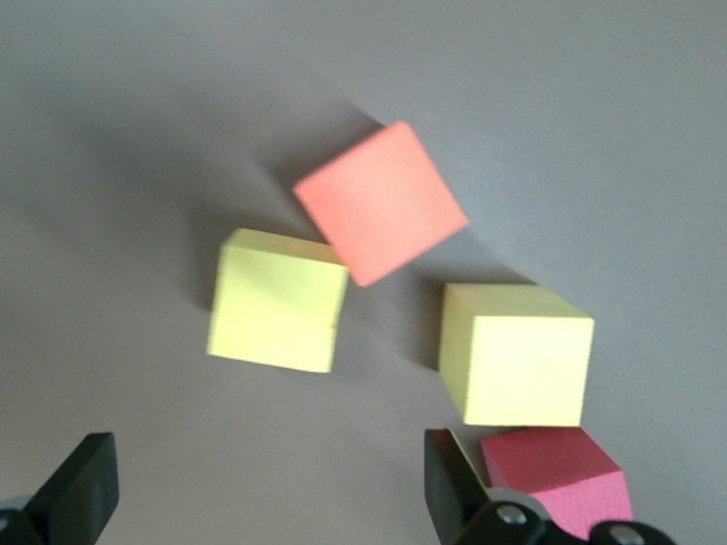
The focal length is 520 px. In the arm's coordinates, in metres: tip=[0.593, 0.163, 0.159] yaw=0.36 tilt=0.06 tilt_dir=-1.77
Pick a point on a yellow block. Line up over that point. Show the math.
Yellow block: at (280, 286)
Where the gripper would land: (289, 330)
Error right in the picture ≈ -0.004 m
Error up in the picture ≈ 0.023 m
Picture right, in the arm's axes = (cos(yaw), sin(yaw)) = (cos(0.36), sin(0.36)) = (0.936, 0.352)
Picture up, in the arm's axes = (-sin(yaw), cos(yaw)) = (-0.352, 0.936)
Move = error right × picture right + error up × picture up = -0.004 × (0.936, 0.352) + 0.023 × (-0.352, 0.936) = (-0.012, 0.020) m
New position = tip + move = (0.593, 0.163) + (-0.012, 0.020) = (0.581, 0.183) m
Length of the move = √((-0.012)² + 0.020²) = 0.023 m
Lined up already (within 0.02 m)? 0.023 ≥ 0.02, so no
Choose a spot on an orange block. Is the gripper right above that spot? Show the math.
Orange block: at (379, 202)
Where the gripper would land: (289, 330)
Error right in the picture ≈ 0.045 m
Error up in the picture ≈ 0.065 m
Picture right, in the arm's axes = (cos(yaw), sin(yaw)) = (cos(0.36), sin(0.36)) = (0.936, 0.352)
Picture up, in the arm's axes = (-sin(yaw), cos(yaw)) = (-0.352, 0.936)
Move = error right × picture right + error up × picture up = 0.045 × (0.936, 0.352) + 0.065 × (-0.352, 0.936) = (0.019, 0.077) m
New position = tip + move = (0.593, 0.163) + (0.019, 0.077) = (0.612, 0.240) m
Length of the move = √(0.019² + 0.077²) = 0.079 m
Lined up (within 0.02 m)? 0.079 ≥ 0.02, so no
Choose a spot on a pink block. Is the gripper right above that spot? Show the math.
Pink block: at (556, 465)
Where the gripper would land: (289, 330)
Error right in the picture ≈ 0.152 m
Error up in the picture ≈ -0.089 m
Picture right, in the arm's axes = (cos(yaw), sin(yaw)) = (cos(0.36), sin(0.36)) = (0.936, 0.352)
Picture up, in the arm's axes = (-sin(yaw), cos(yaw)) = (-0.352, 0.936)
Move = error right × picture right + error up × picture up = 0.152 × (0.936, 0.352) + (-0.089) × (-0.352, 0.936) = (0.174, -0.030) m
New position = tip + move = (0.593, 0.163) + (0.174, -0.030) = (0.767, 0.133) m
Length of the move = √(0.174² + (-0.030)²) = 0.177 m
Lined up (within 0.02 m)? 0.177 ≥ 0.02, so no
